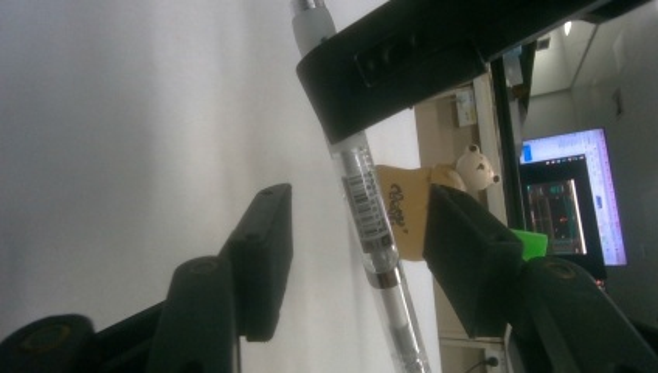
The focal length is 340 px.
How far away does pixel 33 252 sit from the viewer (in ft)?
0.288

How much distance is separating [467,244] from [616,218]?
13.033 feet

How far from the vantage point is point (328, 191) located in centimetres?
23.5

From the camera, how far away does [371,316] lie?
0.905ft

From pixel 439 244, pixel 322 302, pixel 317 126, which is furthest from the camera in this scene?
pixel 317 126

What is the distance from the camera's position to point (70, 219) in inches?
3.79

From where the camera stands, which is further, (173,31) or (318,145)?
(318,145)

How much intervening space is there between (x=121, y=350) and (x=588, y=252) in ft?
6.175

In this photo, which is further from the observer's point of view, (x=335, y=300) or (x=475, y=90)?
(x=475, y=90)

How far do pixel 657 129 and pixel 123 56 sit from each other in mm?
4092

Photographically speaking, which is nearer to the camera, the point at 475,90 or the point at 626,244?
the point at 475,90

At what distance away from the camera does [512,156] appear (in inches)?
49.95

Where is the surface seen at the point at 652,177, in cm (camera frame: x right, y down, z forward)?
(284.4, -7.6, 294.1)

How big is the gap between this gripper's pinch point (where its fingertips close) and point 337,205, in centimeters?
13.3

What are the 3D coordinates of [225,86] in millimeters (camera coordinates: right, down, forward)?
(-48, -47, 159)

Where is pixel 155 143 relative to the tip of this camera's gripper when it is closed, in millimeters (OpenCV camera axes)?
(-72, -22, 11)

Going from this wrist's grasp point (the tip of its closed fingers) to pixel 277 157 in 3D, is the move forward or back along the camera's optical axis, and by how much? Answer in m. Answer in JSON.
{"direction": "forward", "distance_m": 0.075}

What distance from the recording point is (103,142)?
10.7 cm

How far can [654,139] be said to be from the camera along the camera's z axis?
2939mm

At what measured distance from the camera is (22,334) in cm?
5.1

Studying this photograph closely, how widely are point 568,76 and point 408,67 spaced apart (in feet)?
13.579

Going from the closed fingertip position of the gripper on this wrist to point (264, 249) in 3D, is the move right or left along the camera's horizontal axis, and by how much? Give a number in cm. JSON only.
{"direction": "left", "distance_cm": 2.2}

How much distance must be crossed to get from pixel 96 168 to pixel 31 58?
0.110 feet

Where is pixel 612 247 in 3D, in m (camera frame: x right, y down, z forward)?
(2.604, 0.562, 3.069)

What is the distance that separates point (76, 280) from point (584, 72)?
4.206 m

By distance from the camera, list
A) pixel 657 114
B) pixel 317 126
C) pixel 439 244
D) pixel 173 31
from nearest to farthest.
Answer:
pixel 439 244 → pixel 173 31 → pixel 317 126 → pixel 657 114

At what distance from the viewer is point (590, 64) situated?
126.54 inches
